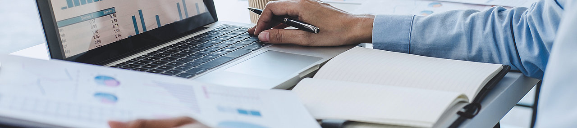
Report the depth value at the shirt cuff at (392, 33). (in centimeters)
99.3
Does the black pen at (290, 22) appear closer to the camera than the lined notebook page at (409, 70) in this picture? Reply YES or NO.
NO
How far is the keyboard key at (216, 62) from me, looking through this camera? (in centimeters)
96.0
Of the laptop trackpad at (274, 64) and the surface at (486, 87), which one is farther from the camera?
laptop trackpad at (274, 64)
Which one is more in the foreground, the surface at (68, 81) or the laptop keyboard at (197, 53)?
surface at (68, 81)
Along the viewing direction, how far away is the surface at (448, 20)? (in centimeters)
97.5
